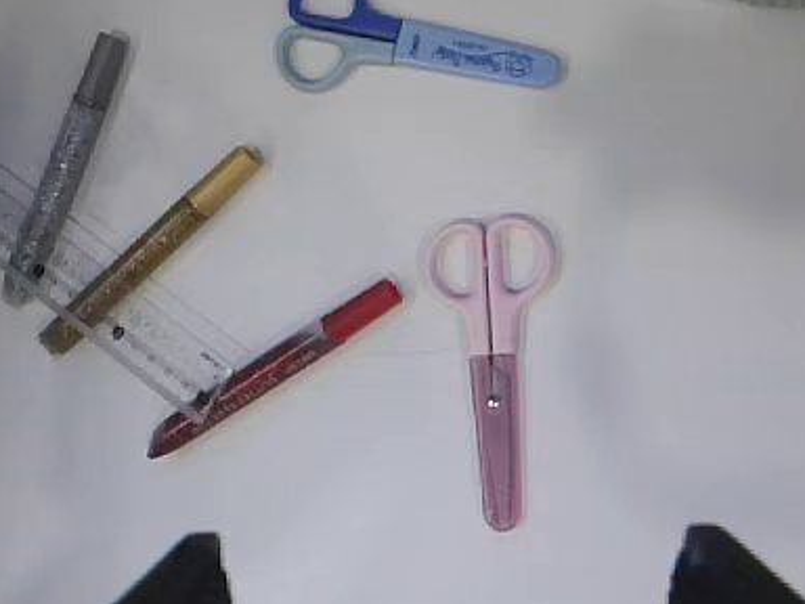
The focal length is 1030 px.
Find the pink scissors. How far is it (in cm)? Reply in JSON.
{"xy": [493, 298], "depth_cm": 40.7}
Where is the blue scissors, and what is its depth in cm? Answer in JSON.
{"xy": [372, 36], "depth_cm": 42.9}
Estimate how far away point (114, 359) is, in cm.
46.6
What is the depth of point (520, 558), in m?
0.403
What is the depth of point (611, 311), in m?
0.395
